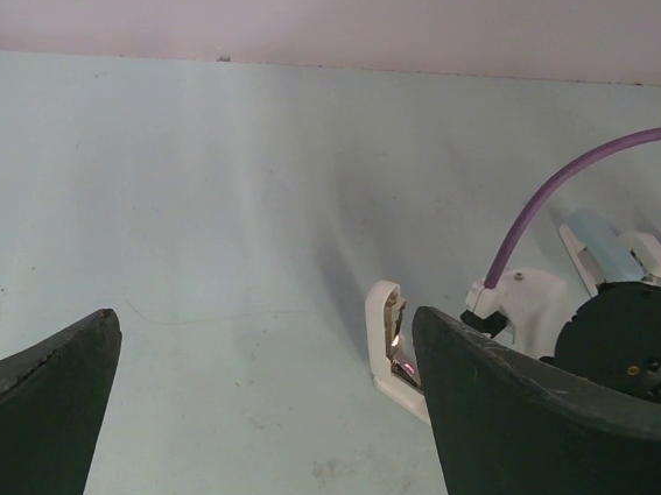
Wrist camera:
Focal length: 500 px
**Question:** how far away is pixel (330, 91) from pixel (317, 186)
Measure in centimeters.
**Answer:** 18.0 centimeters

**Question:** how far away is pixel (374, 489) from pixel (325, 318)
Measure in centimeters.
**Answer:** 15.3 centimeters

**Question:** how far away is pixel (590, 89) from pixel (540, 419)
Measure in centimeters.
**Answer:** 87.8 centimeters

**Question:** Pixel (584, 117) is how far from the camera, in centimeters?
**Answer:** 78.0 centimeters

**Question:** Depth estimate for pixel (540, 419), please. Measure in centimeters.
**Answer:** 8.3 centimeters

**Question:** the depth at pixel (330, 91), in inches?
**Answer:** 27.0 inches

